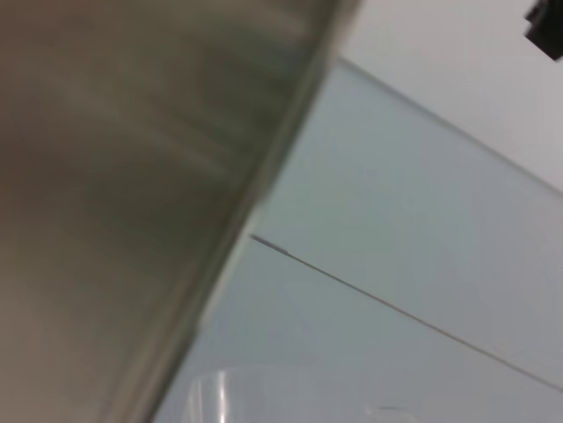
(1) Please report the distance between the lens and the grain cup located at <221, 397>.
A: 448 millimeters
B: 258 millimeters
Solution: A
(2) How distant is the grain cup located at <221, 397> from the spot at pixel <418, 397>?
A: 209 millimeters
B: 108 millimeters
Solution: A
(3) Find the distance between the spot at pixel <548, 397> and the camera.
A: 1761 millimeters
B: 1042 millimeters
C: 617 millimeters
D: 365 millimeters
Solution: C
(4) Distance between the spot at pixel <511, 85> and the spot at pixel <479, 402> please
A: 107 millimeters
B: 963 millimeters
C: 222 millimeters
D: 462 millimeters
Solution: D
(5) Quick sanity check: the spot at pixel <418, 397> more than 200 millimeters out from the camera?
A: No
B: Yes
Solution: B
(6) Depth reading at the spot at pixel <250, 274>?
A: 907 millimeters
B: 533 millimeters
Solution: B
